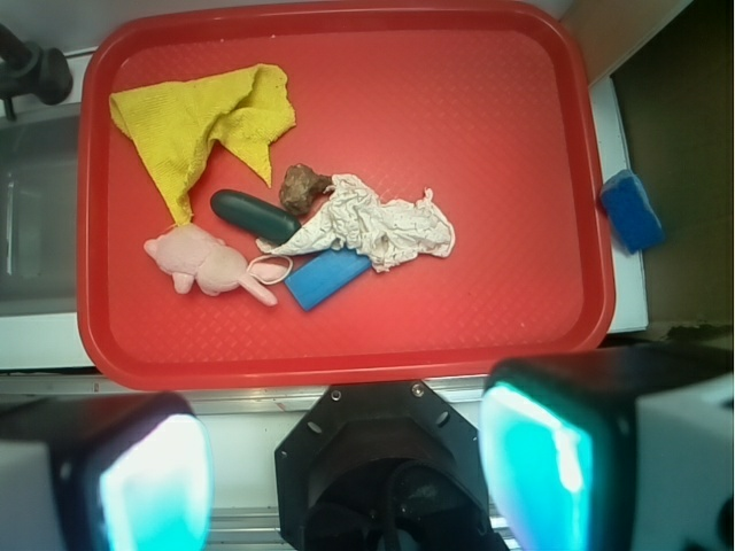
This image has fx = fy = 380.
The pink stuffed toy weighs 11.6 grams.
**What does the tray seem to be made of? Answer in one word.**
Plastic

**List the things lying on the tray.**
There is a yellow cloth, a pink stuffed toy, a dark green rounded object, a brown lumpy object, a crumpled white piece of material and a blue block.

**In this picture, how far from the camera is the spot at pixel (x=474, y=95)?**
Around 299 millimeters.

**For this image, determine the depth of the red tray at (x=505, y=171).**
Around 294 millimeters.

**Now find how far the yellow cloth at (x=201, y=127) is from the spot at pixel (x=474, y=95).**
Around 216 millimeters.

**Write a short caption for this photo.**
A handful of small items lies on a tray beneath a robot's gripper.

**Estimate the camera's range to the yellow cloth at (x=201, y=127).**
Around 278 millimeters.

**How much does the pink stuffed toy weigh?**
11.6 grams

